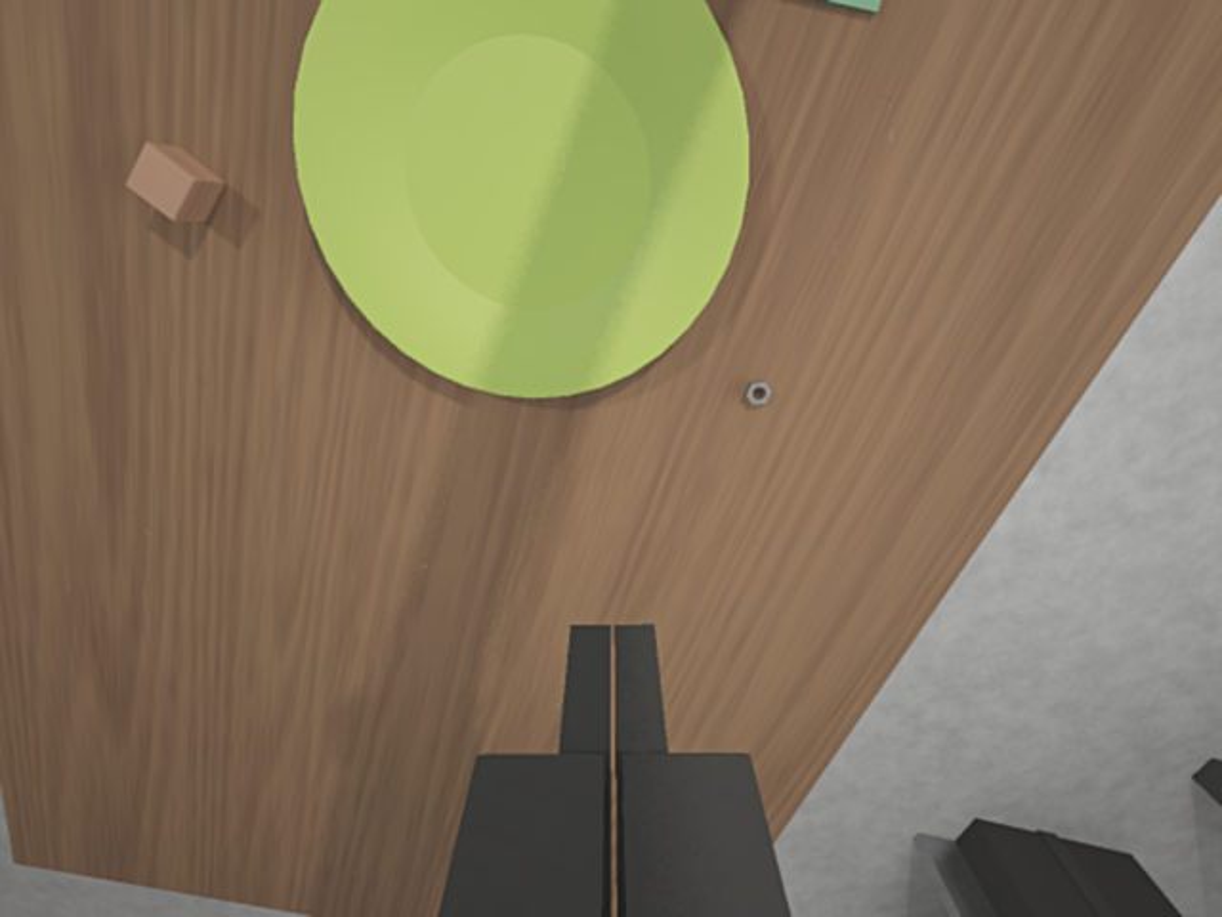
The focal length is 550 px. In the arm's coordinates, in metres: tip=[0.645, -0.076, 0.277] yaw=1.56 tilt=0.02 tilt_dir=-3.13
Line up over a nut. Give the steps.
Nut: pixel (760, 398)
Going straight down, the gripper lands at: (611, 374)
Offset right in the image ≈ 0.090 m
Offset up in the image ≈ -0.020 m
Image right, in the arm's axes = (cos(yaw), sin(yaw)) = (cos(1.56), sin(1.56)) = (0.011, 1.000)
Image up, in the arm's axes = (-sin(yaw), cos(yaw)) = (-1.000, 0.011)
Move = offset right · image right + offset up · image up = 0.090 · (0.011, 1.000) + (-0.020) · (-1.000, 0.011) = (0.021, 0.090) m
Goal = tip + move = (0.645, -0.076) + (0.021, 0.090) = (0.666, 0.014) m
Length of the move = √(0.021² + 0.090²) = 0.092 m
Lined up before moving (within 0.02 m)? 0.092 ≥ 0.02, so no
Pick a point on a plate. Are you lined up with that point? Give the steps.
Plate: pixel (524, 178)
Going straight down, the gripper lands at: (611, 374)
Offset right in the image ≈ -0.045 m
Offset up in the image ≈ 0.100 m
Image right, in the arm's axes = (cos(yaw), sin(yaw)) = (cos(1.56), sin(1.56)) = (0.011, 1.000)
Image up, in the arm's axes = (-sin(yaw), cos(yaw)) = (-1.000, 0.011)
Move = offset right · image right + offset up · image up = -0.045 · (0.011, 1.000) + 0.100 · (-1.000, 0.011) = (-0.100, -0.044) m
Goal = tip + move = (0.645, -0.076) + (-0.100, -0.044) = (0.545, -0.120) m
Length of the move = √((-0.100)² + (-0.044)²) = 0.109 m
Lined up (within 0.02 m)? 0.109 ≥ 0.02, so no
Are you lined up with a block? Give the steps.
Block: pixel (174, 182)
Going straight down, the gripper lands at: (611, 374)
Offset right in the image ≈ -0.212 m
Offset up in the image ≈ 0.098 m
Image right, in the arm's axes = (cos(yaw), sin(yaw)) = (cos(1.56), sin(1.56)) = (0.011, 1.000)
Image up, in the arm's axes = (-sin(yaw), cos(yaw)) = (-1.000, 0.011)
Move = offset right · image right + offset up · image up = -0.212 · (0.011, 1.000) + 0.098 · (-1.000, 0.011) = (-0.100, -0.211) m
Goal = tip + move = (0.645, -0.076) + (-0.100, -0.211) = (0.545, -0.287) m
Length of the move = √((-0.100)² + (-0.211)²) = 0.233 m
Lined up (within 0.02 m)? 0.233 ≥ 0.02, so no
